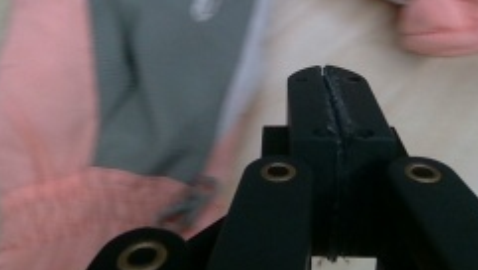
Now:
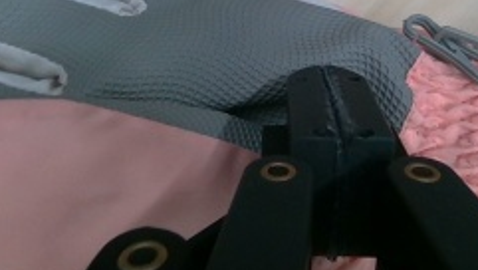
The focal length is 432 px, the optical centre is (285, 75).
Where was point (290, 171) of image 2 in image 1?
on the gripper
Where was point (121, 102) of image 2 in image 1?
hidden
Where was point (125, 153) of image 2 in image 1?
hidden
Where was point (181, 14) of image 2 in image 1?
hidden
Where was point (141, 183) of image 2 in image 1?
hidden
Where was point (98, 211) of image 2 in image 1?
out of view
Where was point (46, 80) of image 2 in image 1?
hidden
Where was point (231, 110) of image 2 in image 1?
hidden
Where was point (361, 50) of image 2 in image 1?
hidden
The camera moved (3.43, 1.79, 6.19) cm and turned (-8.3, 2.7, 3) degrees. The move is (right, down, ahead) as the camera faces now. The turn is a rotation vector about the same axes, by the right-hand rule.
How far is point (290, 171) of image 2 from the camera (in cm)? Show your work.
Match in image 1: it moves with the camera, so can't triangulate
Depth by eye ~ 7.3 cm
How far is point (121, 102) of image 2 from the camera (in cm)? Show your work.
Match in image 1: hidden, so can't triangulate
Depth by eye ~ 10.7 cm
